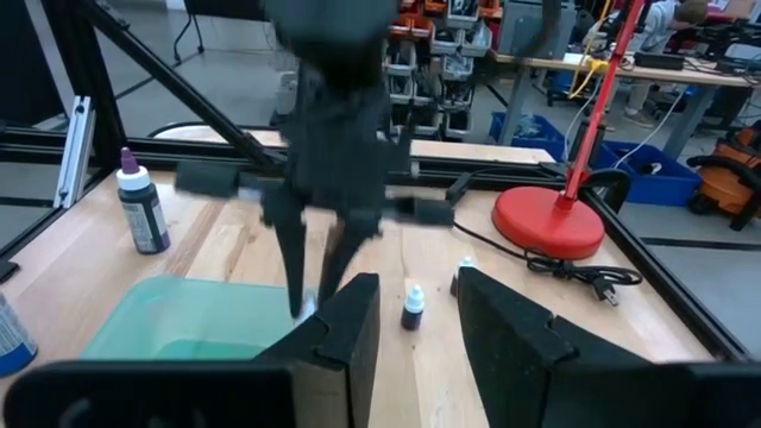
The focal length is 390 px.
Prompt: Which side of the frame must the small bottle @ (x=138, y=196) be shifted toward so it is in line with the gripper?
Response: right

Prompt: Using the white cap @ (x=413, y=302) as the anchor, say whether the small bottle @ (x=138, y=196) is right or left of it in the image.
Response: left

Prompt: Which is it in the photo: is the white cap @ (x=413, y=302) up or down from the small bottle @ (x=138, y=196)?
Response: down

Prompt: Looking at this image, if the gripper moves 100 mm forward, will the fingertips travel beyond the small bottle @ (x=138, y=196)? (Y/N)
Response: N

